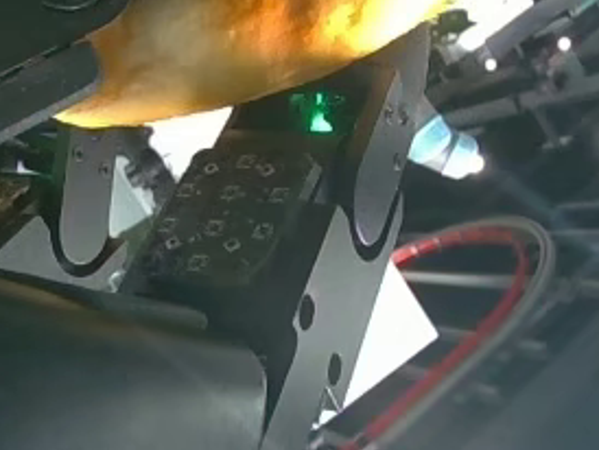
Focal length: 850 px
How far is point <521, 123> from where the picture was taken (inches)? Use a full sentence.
The distance from the camera to point <521, 123> is 219.1 in.
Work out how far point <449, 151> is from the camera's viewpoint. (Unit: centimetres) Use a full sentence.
Measured from the camera, point <449, 151> is 128.3 cm away.
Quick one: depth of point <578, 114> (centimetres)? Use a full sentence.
The camera sees point <578, 114> at a depth of 540.1 cm.
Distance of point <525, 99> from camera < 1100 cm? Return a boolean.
true
